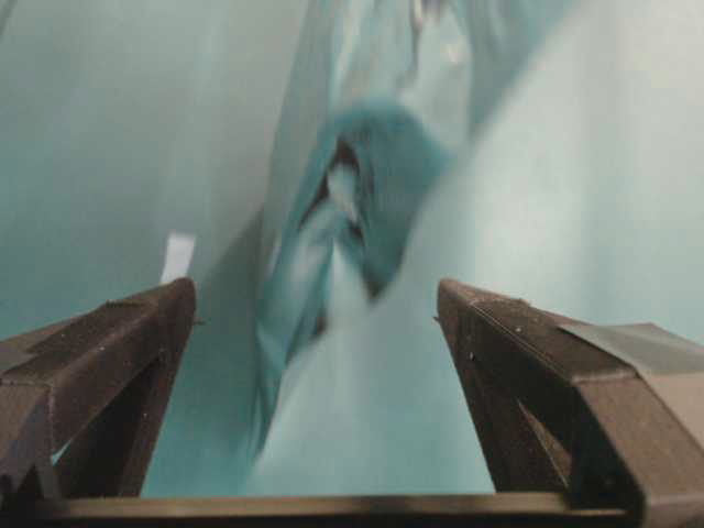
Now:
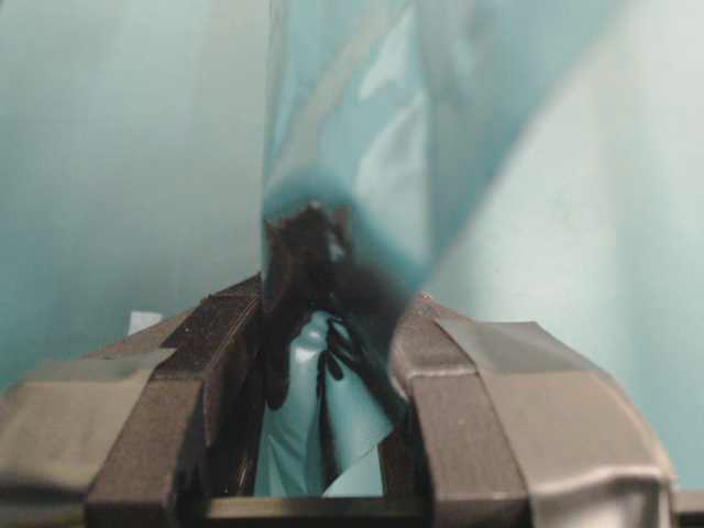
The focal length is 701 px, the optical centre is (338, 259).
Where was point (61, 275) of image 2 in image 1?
[140, 262]
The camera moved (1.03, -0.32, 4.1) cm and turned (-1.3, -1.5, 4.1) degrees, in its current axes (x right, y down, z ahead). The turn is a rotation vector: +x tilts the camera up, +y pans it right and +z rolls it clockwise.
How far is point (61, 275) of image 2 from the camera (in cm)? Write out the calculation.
Same point in image 1: (140, 262)
Lens distortion: small
Corrected for the turn = (140, 262) rotated by (1.3, 1.5, -4.1) degrees = (160, 260)
Disparity in x = 160 - 61 = 99 px
Pixels from centre = 160 - 338 = -178 px
Depth = (focal length · move right - pixels from centre · move ahead) / disparity = (701 · 1.03 - (-178) · 4.1) / 99 = (722.03 - (-729.8)) / 99 = 1451.83 / 99 = 14.7 cm
